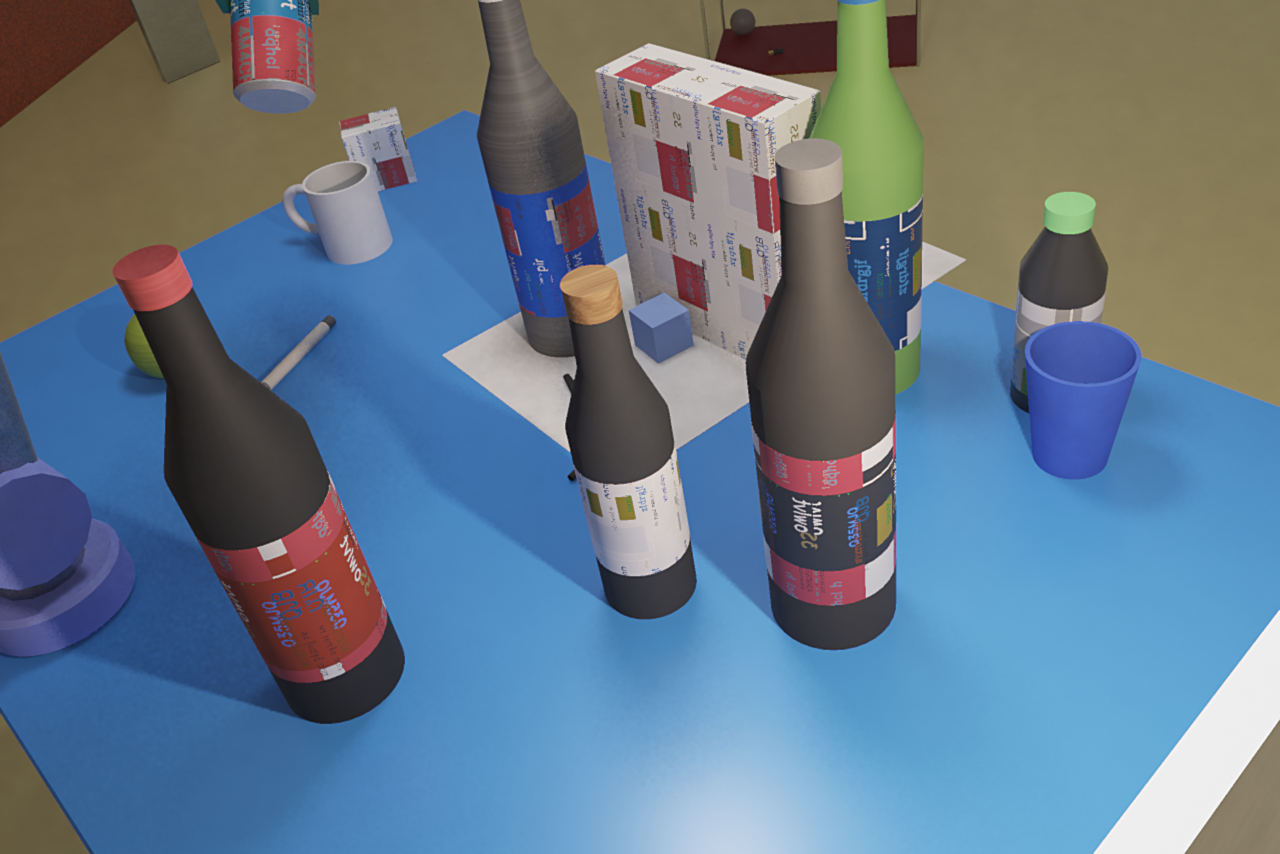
From where the picture was taken, the mug at 343,212 is about 42.5 inches away.
The bottle at 823,421 appears at a camera distance of 22.3 inches.
Measured from the camera, the box at 379,147 is 47.1 inches away.
Measured from the camera, the point at 482,245 sits behind the point at 1005,483 by 13.5 inches.
The camera is separated from the point at 1022,342 by 30.8 inches.
The segment joining the mug at 343,212 and the point at 892,457 has a length of 26.0 inches.
In this photo, of the point at 368,303 and the point at 982,649, the more distant one is the point at 368,303.
In the real scene, the point at 482,245 and the bottle at 823,421 are separated by 24.2 inches, point to point.
